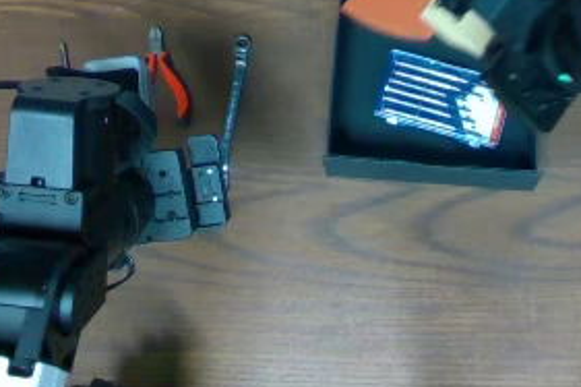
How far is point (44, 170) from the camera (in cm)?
52.6
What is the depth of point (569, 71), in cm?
61.1
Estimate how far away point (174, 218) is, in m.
0.66
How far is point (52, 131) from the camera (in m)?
0.52
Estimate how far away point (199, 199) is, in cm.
67.6
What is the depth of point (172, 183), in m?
0.65
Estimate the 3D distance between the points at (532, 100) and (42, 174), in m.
0.32
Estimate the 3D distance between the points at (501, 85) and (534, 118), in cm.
3.4
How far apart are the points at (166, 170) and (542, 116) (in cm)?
26.3
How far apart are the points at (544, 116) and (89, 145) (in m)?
0.30
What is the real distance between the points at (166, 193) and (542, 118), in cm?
26.6
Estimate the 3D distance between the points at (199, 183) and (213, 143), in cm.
3.0
